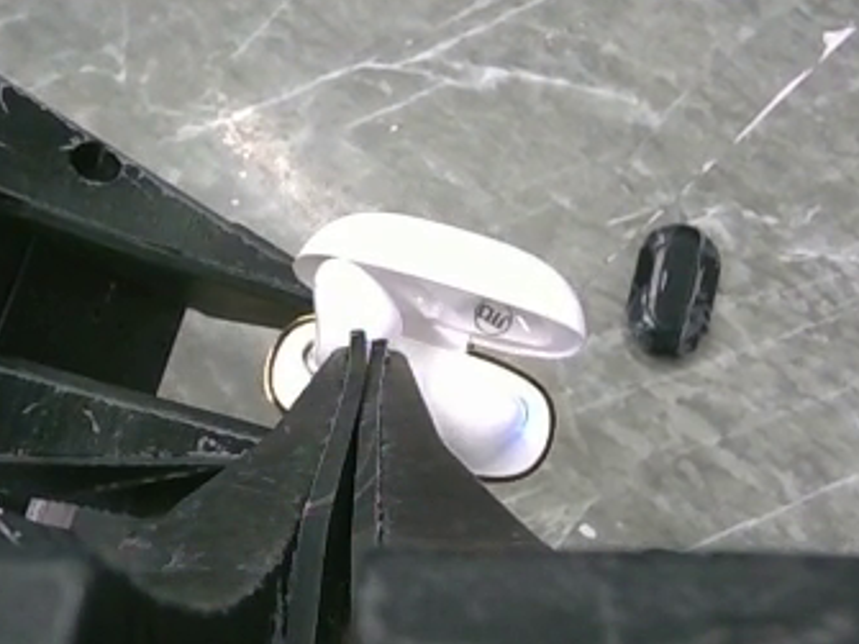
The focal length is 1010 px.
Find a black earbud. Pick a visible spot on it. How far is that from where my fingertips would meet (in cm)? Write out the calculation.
Where the fingertips would meet: at (364, 374), depth: about 14.9 cm
Black earbud: at (675, 291), depth: about 47.8 cm
Ahead = object depth - fingertip depth = 47.8 - 14.9 = 32.9 cm
Right of the fingertips: about 13.5 cm
Down from the fingertips: about 0.2 cm
Total distance = sqrt(ahead^2 + right^2 + down^2) = sqrt(32.9^2 + 13.5^2 + 0.2^2) = 35.6 cm
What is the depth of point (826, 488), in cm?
47.7
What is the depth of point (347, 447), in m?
0.105
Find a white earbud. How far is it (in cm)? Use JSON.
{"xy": [342, 311], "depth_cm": 16.9}
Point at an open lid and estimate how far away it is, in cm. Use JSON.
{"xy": [447, 280], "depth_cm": 17.2}
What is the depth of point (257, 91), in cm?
53.1
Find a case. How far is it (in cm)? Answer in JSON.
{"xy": [491, 401], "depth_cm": 18.0}
